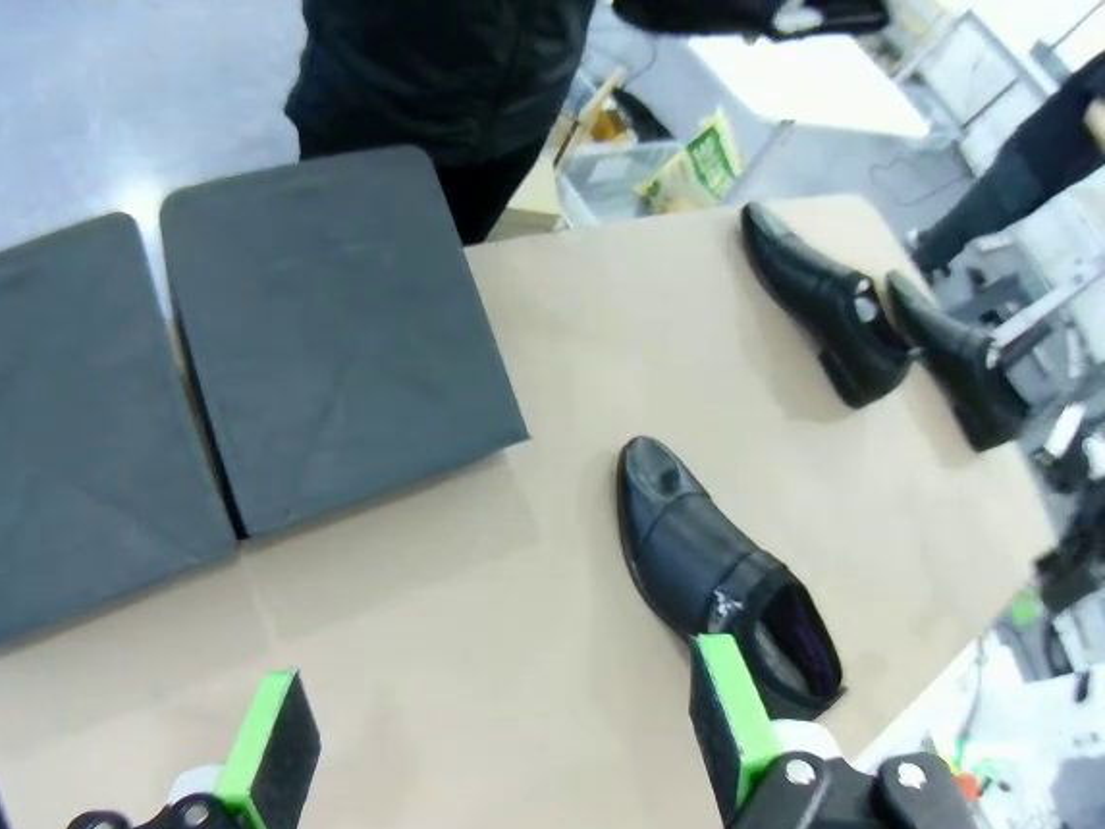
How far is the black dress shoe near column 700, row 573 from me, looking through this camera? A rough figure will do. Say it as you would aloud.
Fifty-one centimetres

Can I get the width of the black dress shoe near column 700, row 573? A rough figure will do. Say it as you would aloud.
Nine centimetres

